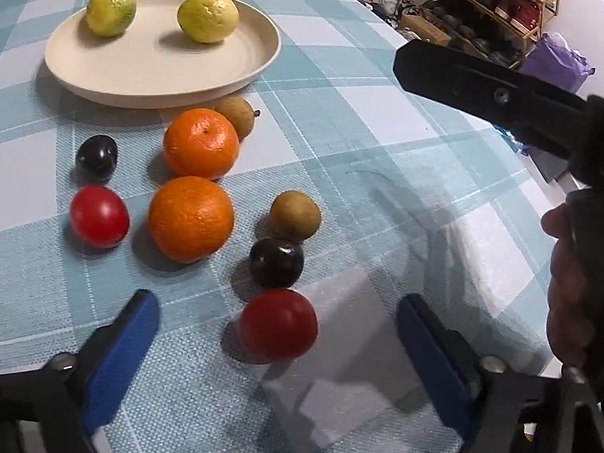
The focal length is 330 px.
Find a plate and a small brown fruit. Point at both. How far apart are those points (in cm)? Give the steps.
Plate: pixel (150, 65), depth ~ 26.0 cm
Small brown fruit: pixel (295, 217), depth ~ 17.6 cm
Gap across the image ~ 18.0 cm
Depth gap = 26.0 - 17.6 = 8.4 cm
Total distance = sqrt(gap across the image**2 + depth gap**2) = sqrt(18.0**2 + 8.4**2) = 19.9 cm
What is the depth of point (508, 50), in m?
1.330
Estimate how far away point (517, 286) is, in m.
0.218
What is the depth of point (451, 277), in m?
0.209
